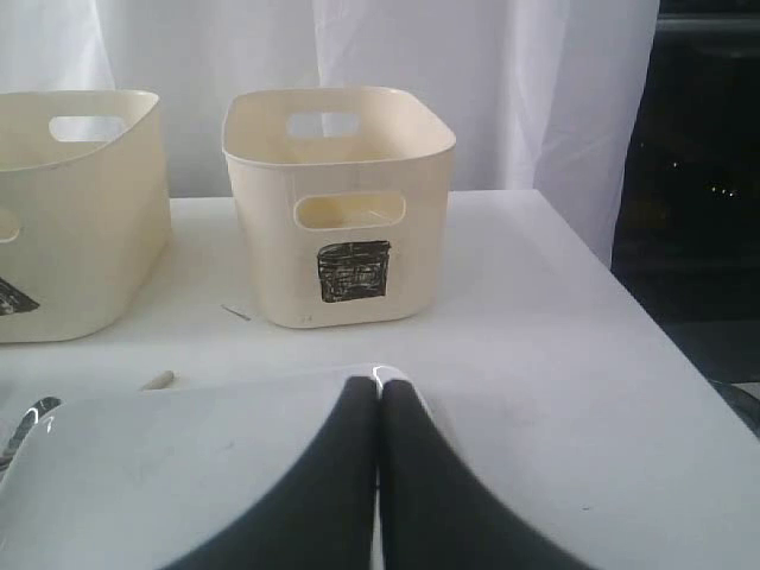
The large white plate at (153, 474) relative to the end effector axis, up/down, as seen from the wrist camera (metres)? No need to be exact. down by 0.16
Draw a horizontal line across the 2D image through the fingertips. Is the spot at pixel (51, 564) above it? no
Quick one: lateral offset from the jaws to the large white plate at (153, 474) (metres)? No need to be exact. left by 0.13
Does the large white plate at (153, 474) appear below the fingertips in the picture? yes
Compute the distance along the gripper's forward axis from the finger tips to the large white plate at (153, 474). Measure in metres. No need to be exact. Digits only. 0.17
